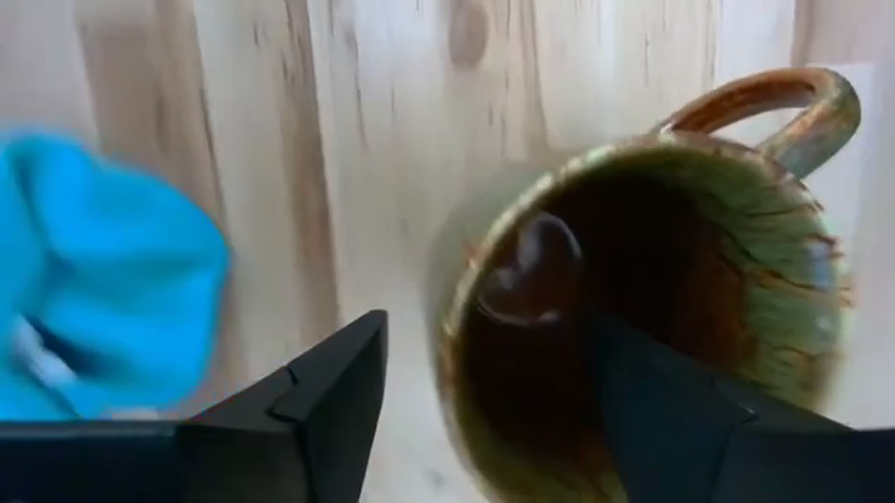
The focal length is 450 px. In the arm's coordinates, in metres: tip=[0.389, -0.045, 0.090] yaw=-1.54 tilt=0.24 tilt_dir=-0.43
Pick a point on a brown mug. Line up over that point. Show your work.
Brown mug: pixel (657, 280)
Spot straight below the gripper: (448, 265)
Error right in the picture ≈ 0.066 m
Error up in the picture ≈ 0.004 m
Picture right, in the arm's axes = (cos(yaw), sin(yaw)) = (cos(-1.54), sin(-1.54)) = (0.031, -1.000)
Picture up, in the arm's axes = (-sin(yaw), cos(yaw)) = (1.000, 0.031)
Move = error right * picture right + error up * picture up = 0.066 * (0.031, -1.000) + 0.004 * (1.000, 0.031) = (0.006, -0.066) m
Target = tip + move = (0.389, -0.045) + (0.006, -0.066) = (0.395, -0.111) m
Distance to move = sqrt(0.006^2 + (-0.066)^2) = 0.066 m
Lined up already (within 0.02 m)? 0.066 >= 0.02, so no
